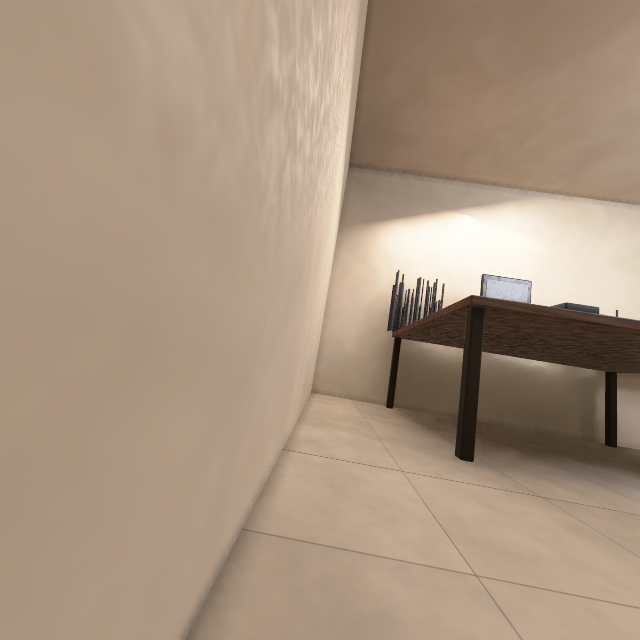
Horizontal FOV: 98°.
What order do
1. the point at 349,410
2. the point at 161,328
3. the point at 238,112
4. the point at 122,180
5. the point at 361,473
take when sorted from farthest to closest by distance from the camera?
1. the point at 349,410
2. the point at 361,473
3. the point at 238,112
4. the point at 161,328
5. the point at 122,180

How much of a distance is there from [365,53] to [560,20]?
117.6cm

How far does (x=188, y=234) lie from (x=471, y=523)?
2.678 ft

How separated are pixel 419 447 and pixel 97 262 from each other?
141.0 cm

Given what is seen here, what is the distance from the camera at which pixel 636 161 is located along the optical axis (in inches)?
97.72

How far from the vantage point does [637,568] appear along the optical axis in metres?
0.56

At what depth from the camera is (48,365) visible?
0.10 meters

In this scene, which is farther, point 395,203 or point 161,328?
point 395,203

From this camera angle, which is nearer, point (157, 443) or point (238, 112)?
point (157, 443)

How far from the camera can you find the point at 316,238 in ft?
3.06

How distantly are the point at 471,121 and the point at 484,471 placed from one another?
2730 mm

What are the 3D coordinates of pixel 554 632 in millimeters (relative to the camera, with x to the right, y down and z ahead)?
(316, 421, 369)

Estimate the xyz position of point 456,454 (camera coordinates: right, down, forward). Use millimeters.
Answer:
(592, 583, 1189)

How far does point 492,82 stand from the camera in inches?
80.45

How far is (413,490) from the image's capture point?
762mm

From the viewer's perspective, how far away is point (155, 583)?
0.20 m

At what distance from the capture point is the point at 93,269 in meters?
0.11

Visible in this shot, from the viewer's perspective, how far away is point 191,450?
0.23 meters

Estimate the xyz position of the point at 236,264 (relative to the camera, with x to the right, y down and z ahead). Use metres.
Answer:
(-0.079, -0.053, 0.261)

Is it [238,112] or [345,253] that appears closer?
[238,112]

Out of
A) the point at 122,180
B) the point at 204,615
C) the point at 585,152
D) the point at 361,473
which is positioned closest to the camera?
the point at 122,180

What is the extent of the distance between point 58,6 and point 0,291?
8.9cm

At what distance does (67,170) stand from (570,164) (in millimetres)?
3828
